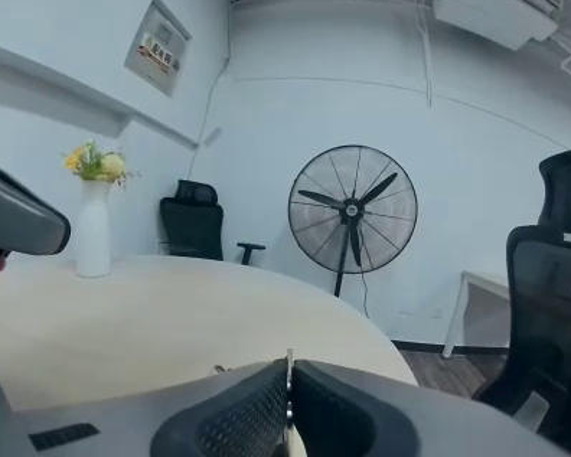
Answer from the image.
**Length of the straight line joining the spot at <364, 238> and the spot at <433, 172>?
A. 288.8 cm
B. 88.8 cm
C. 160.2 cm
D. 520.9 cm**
B

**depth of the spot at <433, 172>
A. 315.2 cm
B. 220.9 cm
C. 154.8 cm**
C

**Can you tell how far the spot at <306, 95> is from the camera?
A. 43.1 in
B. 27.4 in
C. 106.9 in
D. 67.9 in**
D

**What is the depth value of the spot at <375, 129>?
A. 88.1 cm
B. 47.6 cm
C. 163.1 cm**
C

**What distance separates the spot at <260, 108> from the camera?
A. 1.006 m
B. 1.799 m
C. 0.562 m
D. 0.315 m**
B

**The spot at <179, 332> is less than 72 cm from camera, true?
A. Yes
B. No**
A

